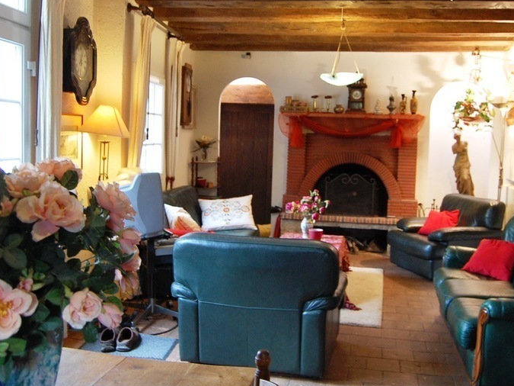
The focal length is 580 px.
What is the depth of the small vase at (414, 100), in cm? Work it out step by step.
Endpoints: (413, 90), (413, 114)
True size ≈ 32.1 cm
Size in the image = 114 - 90 = 24 px
Distance = focal length * true size / size in the image = 580 * 32.1 / 24 = 775.8 cm
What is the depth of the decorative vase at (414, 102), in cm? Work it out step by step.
Endpoints: (413, 90), (413, 114)
True size ≈ 32.0 cm
Size in the image = 114 - 90 = 24 px
Distance = focal length * true size / size in the image = 580 * 32.0 / 24 = 773.3 cm
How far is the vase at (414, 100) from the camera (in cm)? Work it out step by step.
Endpoints: (413, 90), (413, 114)
True size ≈ 32.1 cm
Size in the image = 114 - 90 = 24 px
Distance = focal length * true size / size in the image = 580 * 32.1 / 24 = 775.8 cm
